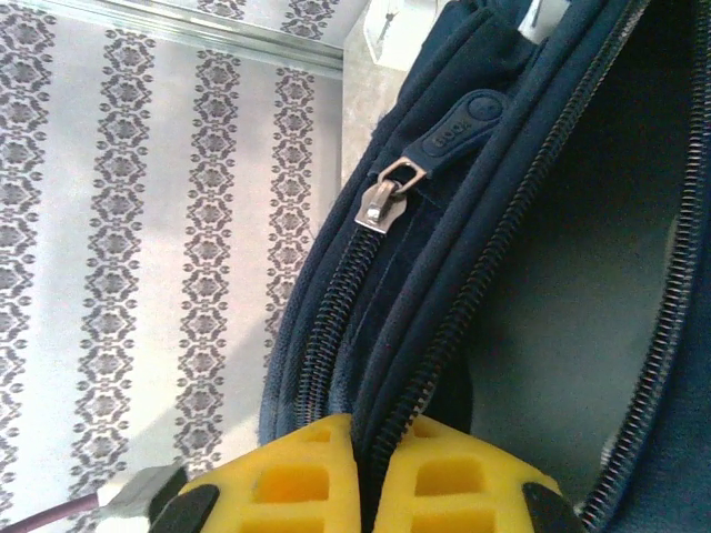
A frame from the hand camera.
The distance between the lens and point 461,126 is 0.102 m.
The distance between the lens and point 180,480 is 0.228 m.
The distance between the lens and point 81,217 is 0.640 m.
